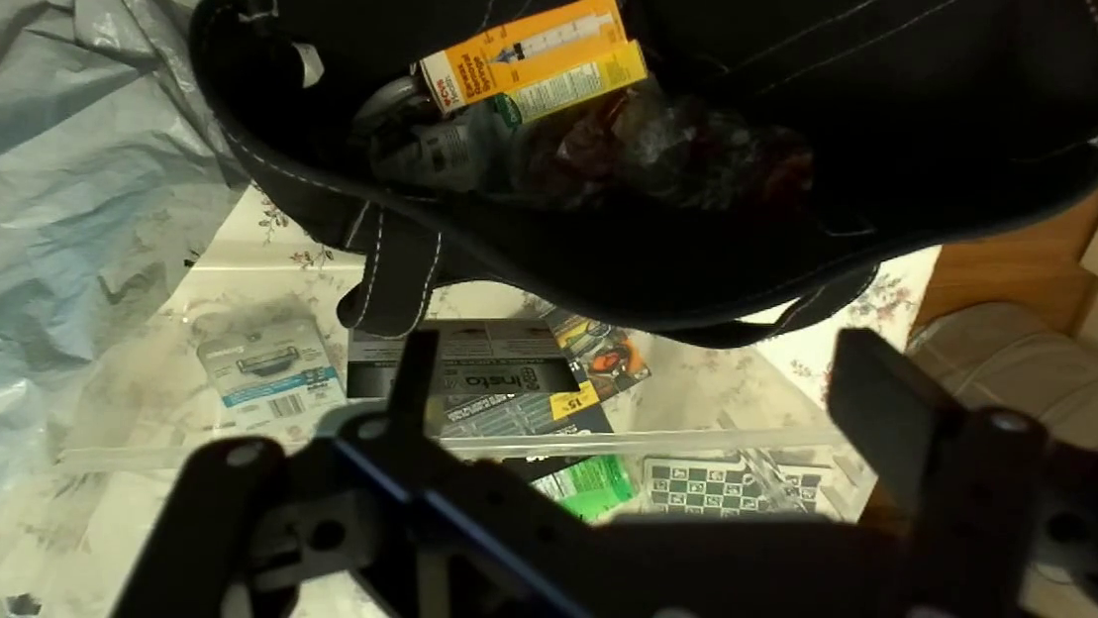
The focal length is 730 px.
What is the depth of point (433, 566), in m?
0.096
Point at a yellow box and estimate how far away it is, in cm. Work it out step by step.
Position in the image: (528, 50)
Edges: (428, 84), (620, 19)
Size in the image = sqrt((620 - 428)^2 + (84 - 19)^2) = 203 px
Physical size ≈ 13.3 cm
Depth = focal length * physical size / size in the image = 730 * 13.3 / 203 = 47.8 cm
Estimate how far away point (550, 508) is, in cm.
8.9
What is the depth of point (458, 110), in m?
0.526
